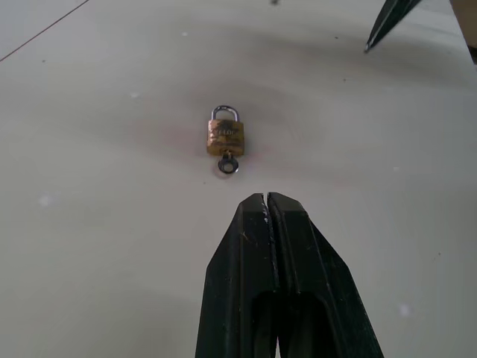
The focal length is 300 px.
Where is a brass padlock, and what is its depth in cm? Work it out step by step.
Pixel: (226, 142)
Endpoints: (208, 139), (244, 139)
Apparent size = 244 - 208 = 36 px
Physical size: about 2.2 cm
Distance = focal length * physical size / apparent size = 300 * 2.2 / 36 = 18.3 cm
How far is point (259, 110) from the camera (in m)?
0.201
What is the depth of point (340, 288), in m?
0.062
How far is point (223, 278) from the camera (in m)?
0.063
